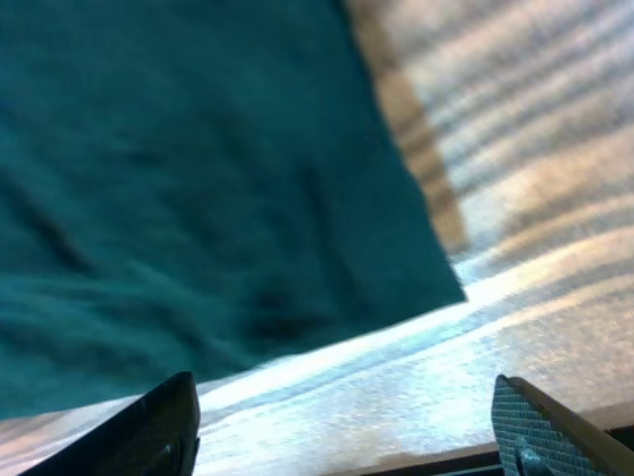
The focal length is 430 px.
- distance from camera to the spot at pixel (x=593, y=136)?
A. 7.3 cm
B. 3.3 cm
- A. 7.3 cm
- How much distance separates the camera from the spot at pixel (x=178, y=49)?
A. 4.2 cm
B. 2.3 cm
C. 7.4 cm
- C. 7.4 cm
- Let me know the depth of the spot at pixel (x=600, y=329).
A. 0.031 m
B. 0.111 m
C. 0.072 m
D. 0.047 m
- B. 0.111 m
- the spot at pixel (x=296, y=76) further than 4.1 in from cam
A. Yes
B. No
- B. No
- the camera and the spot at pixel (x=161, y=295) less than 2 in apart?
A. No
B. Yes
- A. No
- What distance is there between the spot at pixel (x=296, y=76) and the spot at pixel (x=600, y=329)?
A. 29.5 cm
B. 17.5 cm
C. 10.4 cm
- C. 10.4 cm
